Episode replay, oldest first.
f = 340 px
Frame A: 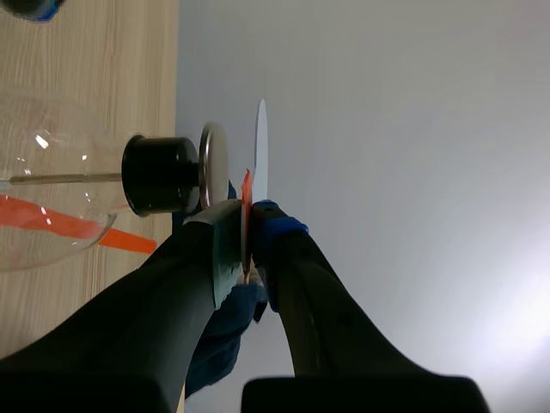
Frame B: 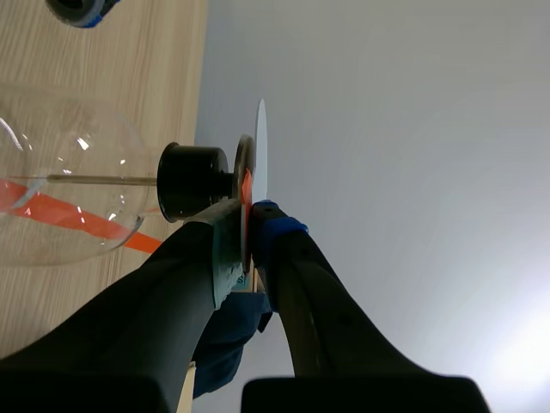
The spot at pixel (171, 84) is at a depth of 18.9 inches.
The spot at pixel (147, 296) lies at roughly 2.7 inches from the camera.
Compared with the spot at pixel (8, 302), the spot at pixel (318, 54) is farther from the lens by 22.4 inches.
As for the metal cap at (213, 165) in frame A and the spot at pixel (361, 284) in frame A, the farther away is the spot at pixel (361, 284) in frame A.
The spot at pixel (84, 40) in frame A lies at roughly 12.9 inches from the camera.
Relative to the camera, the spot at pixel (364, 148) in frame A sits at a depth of 36.6 inches.
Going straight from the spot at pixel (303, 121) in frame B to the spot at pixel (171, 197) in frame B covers 29.1 inches.
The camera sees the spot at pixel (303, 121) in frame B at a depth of 33.7 inches.
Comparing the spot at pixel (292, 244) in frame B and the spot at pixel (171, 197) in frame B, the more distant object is the spot at pixel (171, 197) in frame B.
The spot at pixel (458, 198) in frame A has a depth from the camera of 40.7 inches.
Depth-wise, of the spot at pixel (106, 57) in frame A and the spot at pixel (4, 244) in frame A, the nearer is the spot at pixel (4, 244) in frame A.
